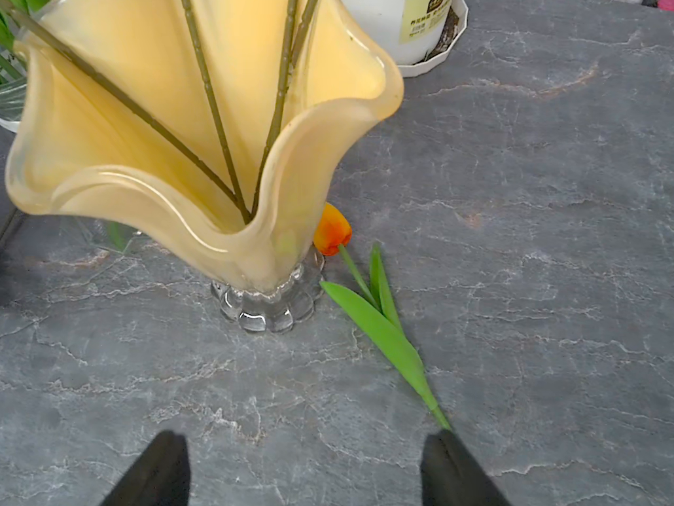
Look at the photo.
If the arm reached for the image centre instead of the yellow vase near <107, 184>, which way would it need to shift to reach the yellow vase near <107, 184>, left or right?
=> left
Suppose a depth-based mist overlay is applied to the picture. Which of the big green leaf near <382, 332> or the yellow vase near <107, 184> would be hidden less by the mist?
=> the yellow vase
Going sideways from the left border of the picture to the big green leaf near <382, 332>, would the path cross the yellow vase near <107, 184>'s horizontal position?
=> yes
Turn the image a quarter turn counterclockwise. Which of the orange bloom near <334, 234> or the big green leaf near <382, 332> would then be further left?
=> the orange bloom
